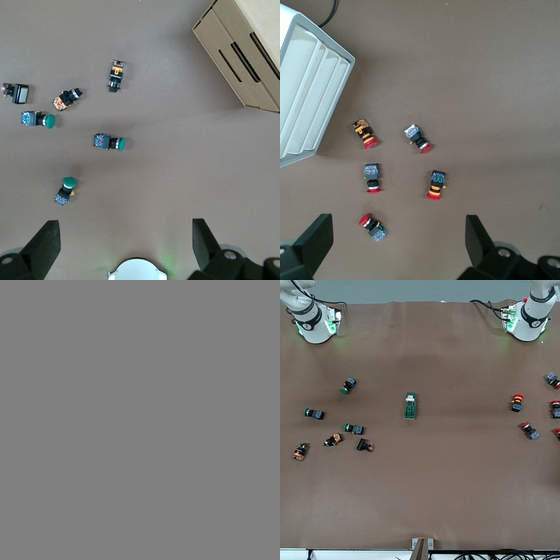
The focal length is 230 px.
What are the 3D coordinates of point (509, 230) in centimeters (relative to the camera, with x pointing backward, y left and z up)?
(-64.4, -25.2, -25.6)

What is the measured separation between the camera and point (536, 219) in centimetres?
64.0

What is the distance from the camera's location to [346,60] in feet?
1.82

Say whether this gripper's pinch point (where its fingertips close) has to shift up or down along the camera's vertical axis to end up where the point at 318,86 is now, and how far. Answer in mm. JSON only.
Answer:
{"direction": "up", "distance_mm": 181}

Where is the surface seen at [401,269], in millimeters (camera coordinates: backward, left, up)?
(-660, 56, -383)

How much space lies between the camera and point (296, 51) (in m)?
0.35

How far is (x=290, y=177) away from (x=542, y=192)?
28.00 inches

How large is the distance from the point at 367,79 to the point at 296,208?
0.42 m

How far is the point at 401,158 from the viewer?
0.62 m

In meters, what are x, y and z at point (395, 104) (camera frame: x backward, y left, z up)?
(-0.606, 0.067, 0.095)

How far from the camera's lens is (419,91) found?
602 mm

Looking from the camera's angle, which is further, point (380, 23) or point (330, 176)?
point (330, 176)

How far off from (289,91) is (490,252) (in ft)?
1.31

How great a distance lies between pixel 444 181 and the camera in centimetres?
60.2

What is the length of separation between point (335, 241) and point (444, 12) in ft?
2.30

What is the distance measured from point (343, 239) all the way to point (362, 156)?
0.841 feet

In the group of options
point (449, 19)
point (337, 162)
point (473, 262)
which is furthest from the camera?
point (337, 162)

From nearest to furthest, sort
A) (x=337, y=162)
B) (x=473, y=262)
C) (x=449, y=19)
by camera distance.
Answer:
(x=473, y=262) < (x=449, y=19) < (x=337, y=162)

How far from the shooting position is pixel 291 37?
0.33m

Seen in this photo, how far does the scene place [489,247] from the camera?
0.11 metres

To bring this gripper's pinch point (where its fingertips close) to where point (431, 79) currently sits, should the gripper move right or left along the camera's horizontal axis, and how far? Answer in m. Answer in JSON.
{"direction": "right", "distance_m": 0.045}

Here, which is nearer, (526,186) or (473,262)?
(473,262)

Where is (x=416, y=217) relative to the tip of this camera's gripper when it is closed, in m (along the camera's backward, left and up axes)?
(-0.478, -0.004, -0.158)

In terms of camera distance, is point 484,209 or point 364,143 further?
point 484,209

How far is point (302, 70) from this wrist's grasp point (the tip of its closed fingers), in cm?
34.6

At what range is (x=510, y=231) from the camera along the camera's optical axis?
644 millimetres

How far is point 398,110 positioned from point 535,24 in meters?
0.41
